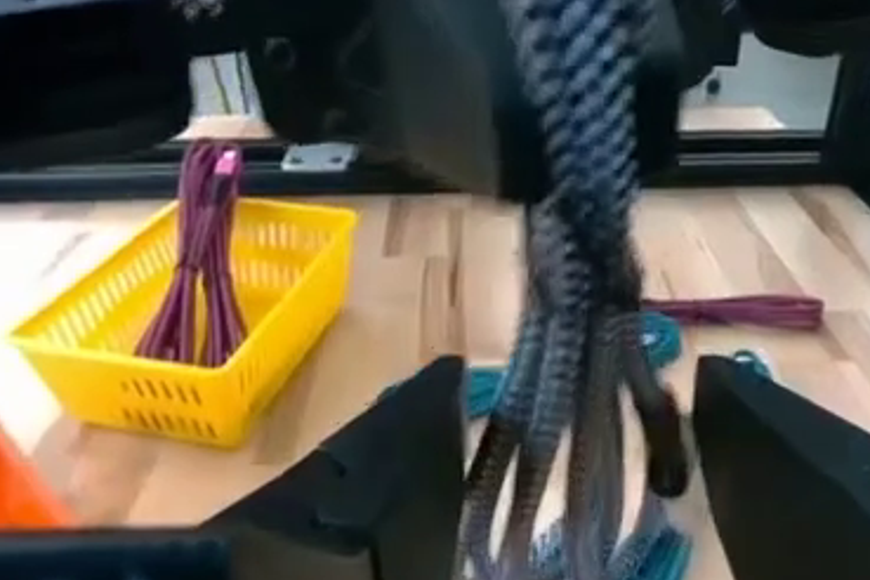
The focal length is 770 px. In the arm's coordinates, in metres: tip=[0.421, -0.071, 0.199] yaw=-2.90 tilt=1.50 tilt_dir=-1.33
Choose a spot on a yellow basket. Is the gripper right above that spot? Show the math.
Yellow basket: pixel (170, 399)
Going straight down, the gripper lands: below the image
Gap right in the image ≈ -0.162 m
Gap up in the image ≈ 0.193 m
Image right, in the arm's axes = (cos(yaw), sin(yaw)) = (cos(-2.90), sin(-2.90)) = (-0.971, -0.239)
Image up, in the arm's axes = (-sin(yaw), cos(yaw)) = (0.239, -0.971)
Move = gap right * image right + gap up * image up = -0.162 * (-0.971, -0.239) + 0.193 * (0.239, -0.971) = (0.203, -0.149) m
New position = tip + move = (0.421, -0.071) + (0.203, -0.149) = (0.624, -0.220) m
Length of the move = sqrt(0.203^2 + (-0.149)^2) = 0.252 m
Lined up (within 0.02 m)? 0.252 >= 0.02, so no
